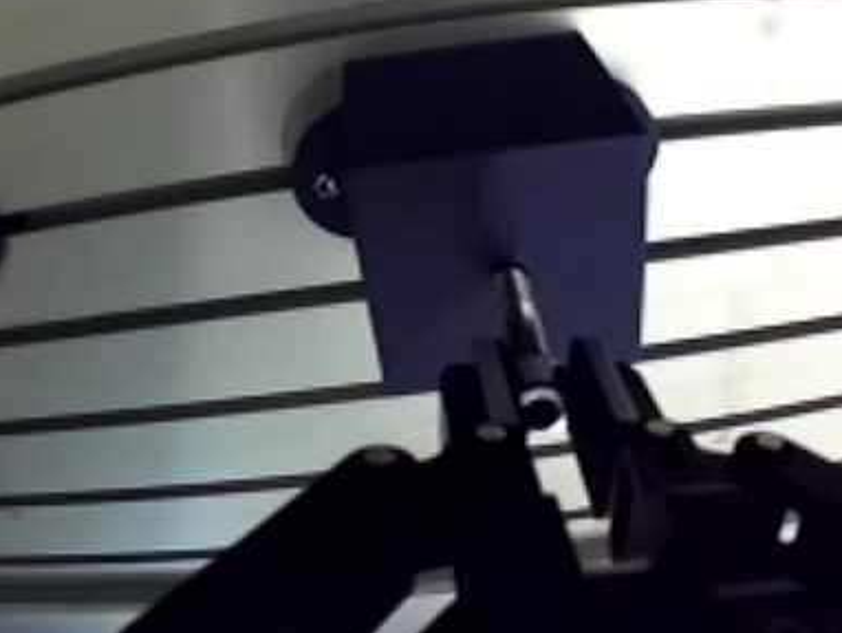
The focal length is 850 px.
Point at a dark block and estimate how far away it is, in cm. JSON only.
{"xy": [499, 131], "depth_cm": 20.5}
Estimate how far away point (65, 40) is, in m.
0.24
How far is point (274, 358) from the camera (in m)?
0.33
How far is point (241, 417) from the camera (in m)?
0.34
